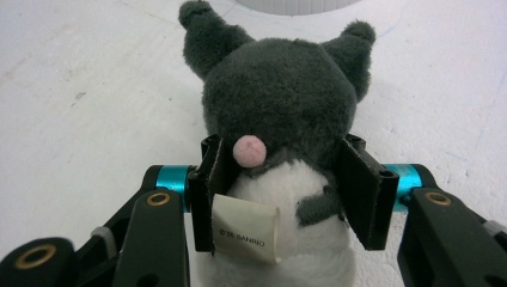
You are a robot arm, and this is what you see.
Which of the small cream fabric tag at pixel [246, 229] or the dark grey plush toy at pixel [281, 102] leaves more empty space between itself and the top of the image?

The small cream fabric tag

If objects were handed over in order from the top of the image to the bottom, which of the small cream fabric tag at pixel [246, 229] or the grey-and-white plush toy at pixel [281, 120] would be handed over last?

The small cream fabric tag

